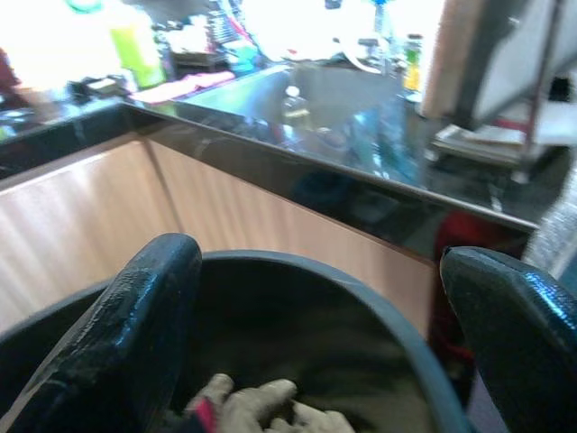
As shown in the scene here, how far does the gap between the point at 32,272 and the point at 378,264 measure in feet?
3.049

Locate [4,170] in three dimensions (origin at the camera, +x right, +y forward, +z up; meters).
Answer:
(-0.690, 0.874, 0.109)

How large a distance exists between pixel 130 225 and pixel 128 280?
3.778 feet

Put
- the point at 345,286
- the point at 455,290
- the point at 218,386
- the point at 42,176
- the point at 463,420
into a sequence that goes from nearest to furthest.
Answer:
the point at 455,290 → the point at 463,420 → the point at 345,286 → the point at 218,386 → the point at 42,176

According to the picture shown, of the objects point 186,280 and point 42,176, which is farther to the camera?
point 42,176

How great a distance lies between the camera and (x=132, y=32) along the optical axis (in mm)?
1009

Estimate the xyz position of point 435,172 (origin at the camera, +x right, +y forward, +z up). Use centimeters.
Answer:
(17.2, 43.5, 5.1)

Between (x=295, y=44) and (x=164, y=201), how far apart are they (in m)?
0.617

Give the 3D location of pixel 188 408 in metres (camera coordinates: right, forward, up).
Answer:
(-0.082, 0.292, -0.154)

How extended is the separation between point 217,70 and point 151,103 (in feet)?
0.837

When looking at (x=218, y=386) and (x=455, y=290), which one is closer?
(x=455, y=290)

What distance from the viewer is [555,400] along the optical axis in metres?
0.064

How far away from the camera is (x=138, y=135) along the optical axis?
1.022 meters

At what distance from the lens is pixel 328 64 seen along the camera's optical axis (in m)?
0.984

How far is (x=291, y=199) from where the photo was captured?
0.649 meters

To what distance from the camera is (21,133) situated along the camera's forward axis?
87.5 cm

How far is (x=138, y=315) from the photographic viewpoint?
0.064 meters

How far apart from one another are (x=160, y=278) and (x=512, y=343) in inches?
2.83

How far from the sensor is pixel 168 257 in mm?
80

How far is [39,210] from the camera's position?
94.0 cm

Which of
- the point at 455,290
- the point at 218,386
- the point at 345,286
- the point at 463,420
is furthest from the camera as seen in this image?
the point at 218,386

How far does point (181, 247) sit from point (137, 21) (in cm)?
116.8

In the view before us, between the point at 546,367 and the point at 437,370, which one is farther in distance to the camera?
the point at 437,370
